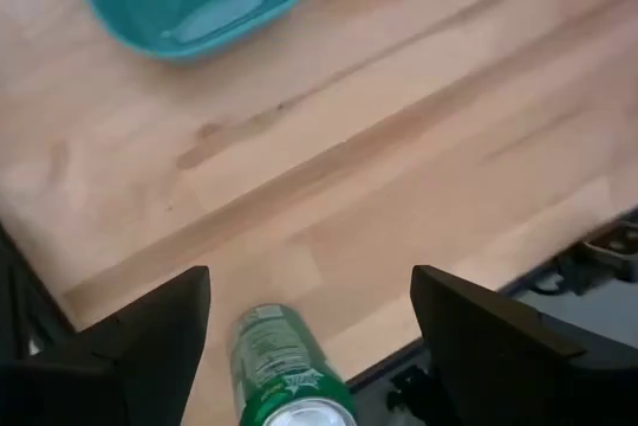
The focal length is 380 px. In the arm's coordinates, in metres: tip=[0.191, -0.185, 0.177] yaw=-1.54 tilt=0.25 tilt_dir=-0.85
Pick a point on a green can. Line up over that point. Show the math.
Green can: pixel (282, 373)
Spot straight below the gripper: (240, 195)
Offset right in the image ≈ 0.010 m
Offset up in the image ≈ -0.085 m
Image right, in the arm's axes = (cos(yaw), sin(yaw)) = (cos(-1.54), sin(-1.54)) = (0.031, -1.000)
Image up, in the arm's axes = (-sin(yaw), cos(yaw)) = (1.000, 0.031)
Move = offset right * image right + offset up * image up = 0.010 * (0.031, -1.000) + (-0.085) * (1.000, 0.031) = (-0.085, -0.013) m
Goal = tip + move = (0.191, -0.185) + (-0.085, -0.013) = (0.106, -0.198) m
Distance to move = sqrt((-0.085)^2 + (-0.013)^2) = 0.086 m
Lined up before the move (within 0.02 m)? 0.086 >= 0.02, so no
